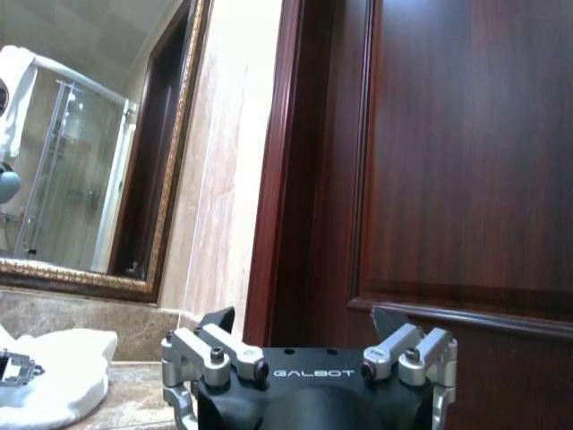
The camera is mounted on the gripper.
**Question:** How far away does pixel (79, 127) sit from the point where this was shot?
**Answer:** around 73.0 inches

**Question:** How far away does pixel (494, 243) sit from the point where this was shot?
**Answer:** around 15.2 inches

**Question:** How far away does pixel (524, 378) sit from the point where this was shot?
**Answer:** around 13.0 inches

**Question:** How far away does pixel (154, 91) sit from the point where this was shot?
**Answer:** around 64.0 inches

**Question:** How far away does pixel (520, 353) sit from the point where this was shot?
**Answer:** around 13.3 inches

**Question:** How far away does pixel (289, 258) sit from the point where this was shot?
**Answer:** around 23.9 inches

